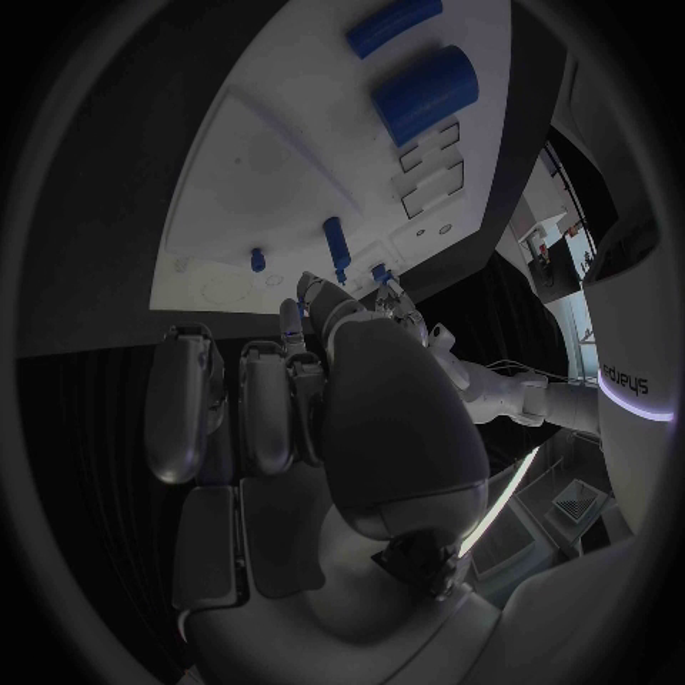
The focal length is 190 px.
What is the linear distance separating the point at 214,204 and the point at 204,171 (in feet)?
0.075

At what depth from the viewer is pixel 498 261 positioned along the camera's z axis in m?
1.086

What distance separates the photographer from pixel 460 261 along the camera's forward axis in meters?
0.442

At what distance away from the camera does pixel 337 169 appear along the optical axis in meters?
0.128

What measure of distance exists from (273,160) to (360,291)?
31.1cm

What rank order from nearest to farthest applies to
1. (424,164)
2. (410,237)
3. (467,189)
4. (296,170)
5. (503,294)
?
(296,170) < (424,164) < (467,189) < (410,237) < (503,294)

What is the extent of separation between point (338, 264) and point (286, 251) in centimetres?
5.6

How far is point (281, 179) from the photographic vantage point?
0.106 meters

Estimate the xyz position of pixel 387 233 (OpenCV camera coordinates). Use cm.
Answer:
(6.5, -11.3, 23.1)

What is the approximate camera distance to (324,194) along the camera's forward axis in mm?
132

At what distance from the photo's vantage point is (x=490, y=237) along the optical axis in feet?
1.160

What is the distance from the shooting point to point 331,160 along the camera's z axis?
4.69 inches

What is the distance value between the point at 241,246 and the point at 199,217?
4.6 cm

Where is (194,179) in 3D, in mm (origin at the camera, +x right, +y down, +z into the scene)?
(-81, -75, 77)

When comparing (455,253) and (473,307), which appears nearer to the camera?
(455,253)

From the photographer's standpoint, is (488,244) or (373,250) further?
(488,244)

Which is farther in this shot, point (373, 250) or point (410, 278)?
point (410, 278)

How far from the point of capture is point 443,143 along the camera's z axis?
0.109m

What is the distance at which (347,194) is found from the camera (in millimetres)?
150

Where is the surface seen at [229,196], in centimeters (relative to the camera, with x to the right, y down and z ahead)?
(-6.9, -7.5, 9.9)

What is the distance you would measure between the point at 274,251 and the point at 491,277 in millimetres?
1570

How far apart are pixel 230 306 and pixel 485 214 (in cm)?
43.7

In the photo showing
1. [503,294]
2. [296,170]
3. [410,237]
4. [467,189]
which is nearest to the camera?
[296,170]
